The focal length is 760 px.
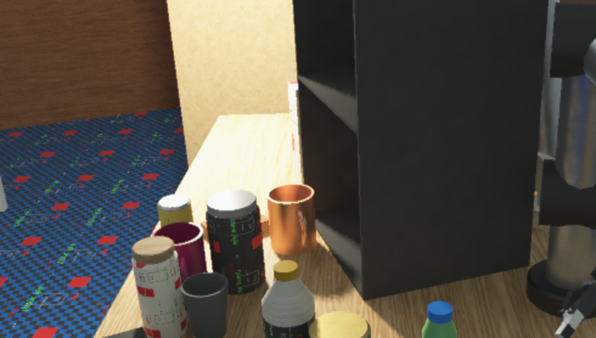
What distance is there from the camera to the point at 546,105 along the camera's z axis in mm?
1260

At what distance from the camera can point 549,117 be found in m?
1.26

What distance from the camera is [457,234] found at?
1147 mm

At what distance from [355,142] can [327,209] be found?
0.14 metres

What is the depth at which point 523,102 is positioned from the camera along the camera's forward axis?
1093mm

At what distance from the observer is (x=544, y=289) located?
1079 mm

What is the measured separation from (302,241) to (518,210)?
1.141ft

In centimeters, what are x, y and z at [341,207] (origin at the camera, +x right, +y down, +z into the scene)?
(8.2, 7.3, 143.6)

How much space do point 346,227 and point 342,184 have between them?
10.0cm

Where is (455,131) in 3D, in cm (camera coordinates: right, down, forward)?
(22.5, -5.3, 108.0)

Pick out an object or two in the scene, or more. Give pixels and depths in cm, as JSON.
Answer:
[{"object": "jar", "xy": [158, 288], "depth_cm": 103.8}]

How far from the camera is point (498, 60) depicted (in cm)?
105.7

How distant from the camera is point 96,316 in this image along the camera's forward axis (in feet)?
8.47

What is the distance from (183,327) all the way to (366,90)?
1.387 ft

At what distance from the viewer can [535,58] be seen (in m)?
1.07
